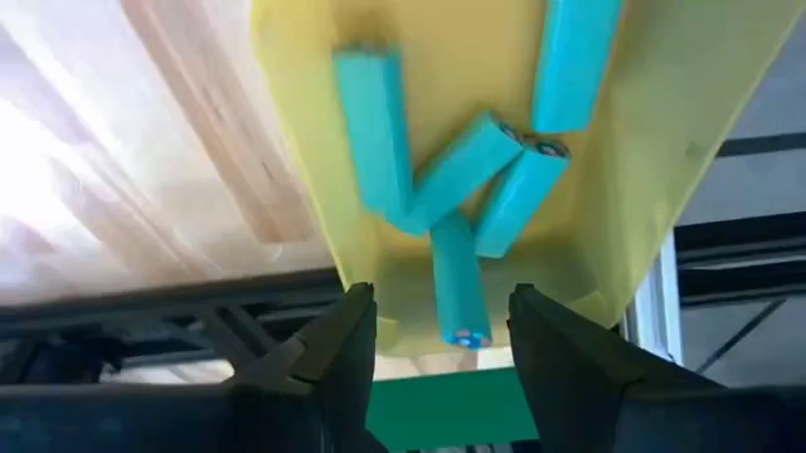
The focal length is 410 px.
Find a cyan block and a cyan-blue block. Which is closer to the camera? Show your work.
Cyan block: pixel (530, 176), depth ≈ 19.5 cm
Cyan-blue block: pixel (581, 25), depth ≈ 14.7 cm
Comparison: 14.7 < 19.5
Closer: cyan-blue block
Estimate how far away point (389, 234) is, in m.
0.236
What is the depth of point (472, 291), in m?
0.189
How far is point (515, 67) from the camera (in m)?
0.170
